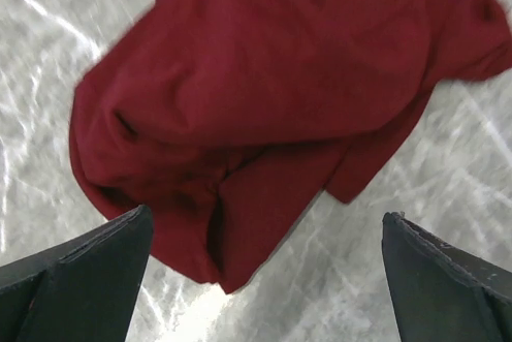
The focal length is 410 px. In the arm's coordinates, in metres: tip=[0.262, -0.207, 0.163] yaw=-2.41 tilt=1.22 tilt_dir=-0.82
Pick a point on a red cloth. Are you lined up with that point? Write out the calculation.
Red cloth: at (269, 82)
Spot straight below the gripper: (284, 267)
Gap right in the image: about -0.005 m
Gap up in the image: about 0.099 m
Image right, in the arm's axes = (cos(yaw), sin(yaw)) = (cos(-2.41), sin(-2.41)) = (-0.744, -0.668)
Image up, in the arm's axes = (-sin(yaw), cos(yaw)) = (0.668, -0.744)
Move = gap right * image right + gap up * image up = -0.005 * (-0.744, -0.668) + 0.099 * (0.668, -0.744) = (0.070, -0.070) m
Goal = tip + move = (0.262, -0.207) + (0.070, -0.070) = (0.332, -0.277) m
Length of the move = sqrt(0.070^2 + (-0.070)^2) = 0.099 m
Lined up (within 0.02 m)? 0.099 >= 0.02, so no
